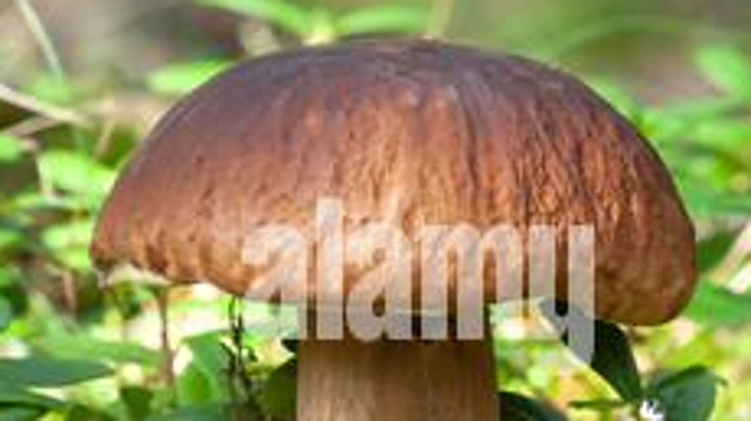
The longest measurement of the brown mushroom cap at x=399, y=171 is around 9.5 cm.
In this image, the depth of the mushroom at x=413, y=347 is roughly 49.7 cm.
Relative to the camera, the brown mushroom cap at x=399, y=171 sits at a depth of 44.9 cm.
